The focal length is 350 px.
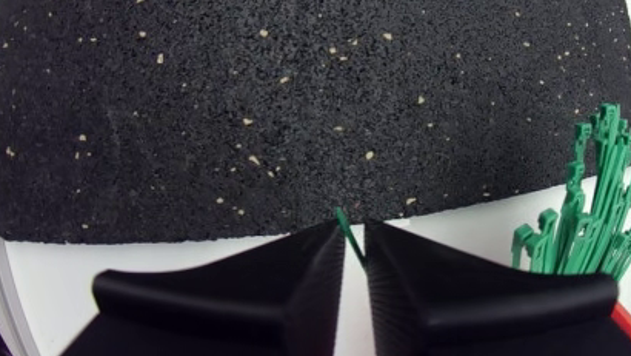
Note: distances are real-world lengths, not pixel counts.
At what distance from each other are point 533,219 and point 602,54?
6.90 inches

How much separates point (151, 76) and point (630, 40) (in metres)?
0.441

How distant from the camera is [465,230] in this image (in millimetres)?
226

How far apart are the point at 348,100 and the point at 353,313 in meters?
0.135

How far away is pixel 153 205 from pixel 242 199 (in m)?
0.051

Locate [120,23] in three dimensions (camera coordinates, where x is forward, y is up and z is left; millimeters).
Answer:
(165, 83, 115)

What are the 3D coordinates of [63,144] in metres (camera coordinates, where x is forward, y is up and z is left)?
(0.165, 0.014, 0.148)

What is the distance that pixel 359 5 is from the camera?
0.188 m

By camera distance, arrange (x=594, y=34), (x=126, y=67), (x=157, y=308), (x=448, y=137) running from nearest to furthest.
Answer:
(x=157, y=308) < (x=126, y=67) < (x=448, y=137) < (x=594, y=34)

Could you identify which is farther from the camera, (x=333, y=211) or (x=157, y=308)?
(x=333, y=211)

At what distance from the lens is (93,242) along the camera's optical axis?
173 mm

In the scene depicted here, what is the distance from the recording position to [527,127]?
21.6cm

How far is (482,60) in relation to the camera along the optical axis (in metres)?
0.205

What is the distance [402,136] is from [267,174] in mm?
81

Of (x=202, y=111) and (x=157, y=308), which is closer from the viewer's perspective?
(x=157, y=308)

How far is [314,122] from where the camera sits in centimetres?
19.0

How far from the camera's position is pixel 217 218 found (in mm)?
185

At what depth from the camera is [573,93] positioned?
22.4 cm

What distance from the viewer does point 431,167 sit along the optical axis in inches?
8.04

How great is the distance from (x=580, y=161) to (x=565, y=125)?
0.115 m

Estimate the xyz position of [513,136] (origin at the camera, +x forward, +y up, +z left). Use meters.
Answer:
(0.214, 0.026, -0.137)

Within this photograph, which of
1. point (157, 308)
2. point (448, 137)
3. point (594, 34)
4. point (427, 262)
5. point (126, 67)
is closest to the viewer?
point (157, 308)

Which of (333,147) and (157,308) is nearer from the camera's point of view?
(157,308)
